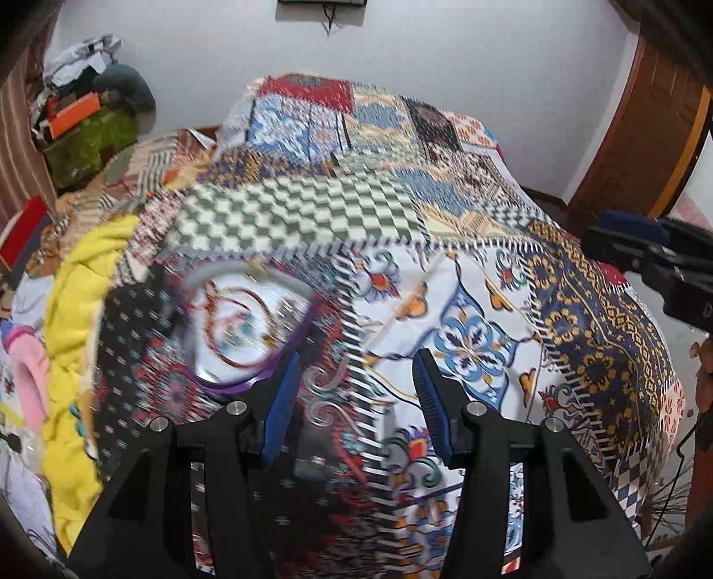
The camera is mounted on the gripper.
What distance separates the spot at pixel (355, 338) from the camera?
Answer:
7.9 inches
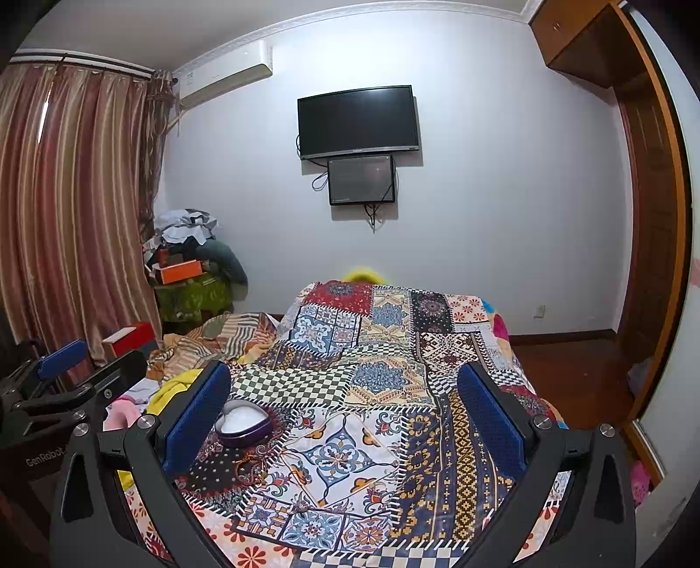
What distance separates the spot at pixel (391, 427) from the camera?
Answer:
15.8 inches
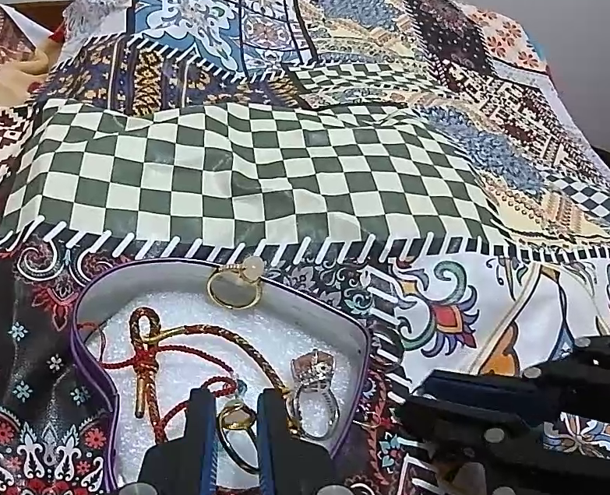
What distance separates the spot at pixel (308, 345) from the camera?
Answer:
6.4 inches
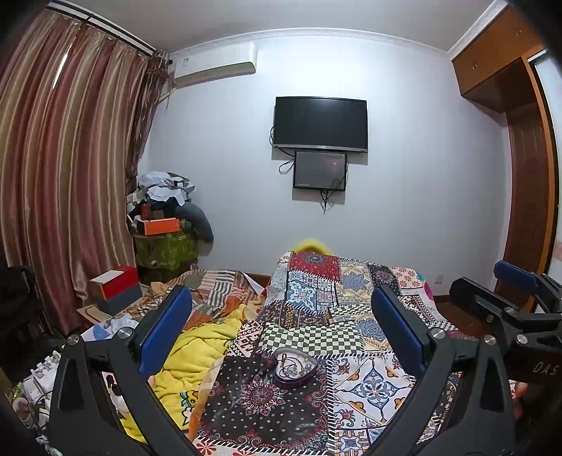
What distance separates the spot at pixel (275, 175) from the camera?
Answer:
66.9 inches
